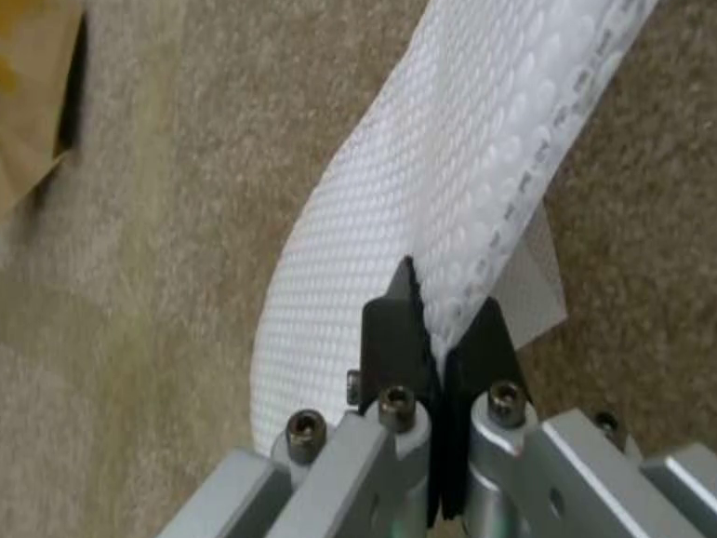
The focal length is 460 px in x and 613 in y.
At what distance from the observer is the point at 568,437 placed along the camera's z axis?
74mm

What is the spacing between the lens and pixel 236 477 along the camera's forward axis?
7.5cm

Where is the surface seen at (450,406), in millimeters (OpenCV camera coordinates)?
(21, 23, 101)

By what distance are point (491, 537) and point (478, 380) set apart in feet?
0.081

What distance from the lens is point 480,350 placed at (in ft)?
0.345

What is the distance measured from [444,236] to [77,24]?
0.300m

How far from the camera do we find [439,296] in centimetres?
11.1

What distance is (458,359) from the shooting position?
0.338 ft

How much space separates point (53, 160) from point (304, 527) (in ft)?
1.075

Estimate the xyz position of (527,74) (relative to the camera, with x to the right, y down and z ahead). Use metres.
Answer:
(0.033, -0.029, 0.089)

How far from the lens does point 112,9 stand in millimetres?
283

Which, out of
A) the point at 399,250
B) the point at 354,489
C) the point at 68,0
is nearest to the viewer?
the point at 354,489

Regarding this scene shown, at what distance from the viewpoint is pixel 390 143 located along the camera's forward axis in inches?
6.48

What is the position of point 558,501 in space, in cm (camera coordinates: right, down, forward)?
(3.4, 3.0, 7.6)

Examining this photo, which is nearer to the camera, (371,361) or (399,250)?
(371,361)

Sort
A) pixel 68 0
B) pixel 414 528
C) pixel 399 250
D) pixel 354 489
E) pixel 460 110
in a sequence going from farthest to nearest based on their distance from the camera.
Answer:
pixel 68 0, pixel 399 250, pixel 460 110, pixel 414 528, pixel 354 489

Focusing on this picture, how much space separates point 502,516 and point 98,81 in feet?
1.014

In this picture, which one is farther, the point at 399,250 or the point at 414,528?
the point at 399,250

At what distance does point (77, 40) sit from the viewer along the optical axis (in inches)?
12.10

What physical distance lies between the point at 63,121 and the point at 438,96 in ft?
0.946

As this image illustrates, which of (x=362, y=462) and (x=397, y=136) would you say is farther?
(x=397, y=136)

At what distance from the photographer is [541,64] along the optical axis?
87 mm
